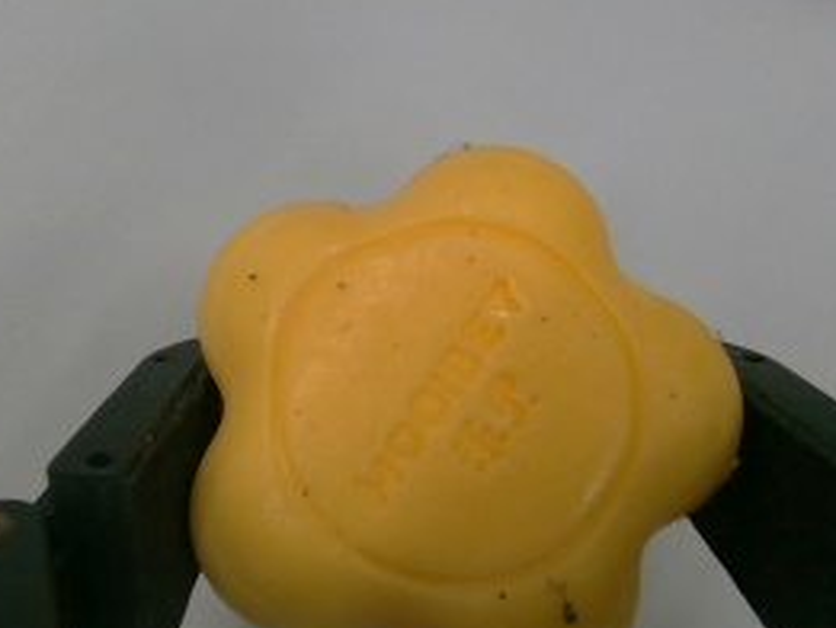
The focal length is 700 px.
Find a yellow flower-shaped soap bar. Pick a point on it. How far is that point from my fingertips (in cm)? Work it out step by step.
Where the fingertips would meet: at (434, 389), depth ≈ 11.4 cm
Yellow flower-shaped soap bar: at (485, 408), depth ≈ 6.8 cm
Forward = object depth − fingertip depth = 6.8 − 11.4 = -4.6 cm
Right of the fingertips ≈ 0.1 cm
Down from the fingertips ≈ -0.1 cm
Total distance = √(forward² + right² + down²) = √((-4.6)² + 0.1² + (-0.1)²) = 4.6 cm
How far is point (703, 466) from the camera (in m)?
0.072
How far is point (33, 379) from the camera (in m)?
0.141
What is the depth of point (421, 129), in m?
0.155
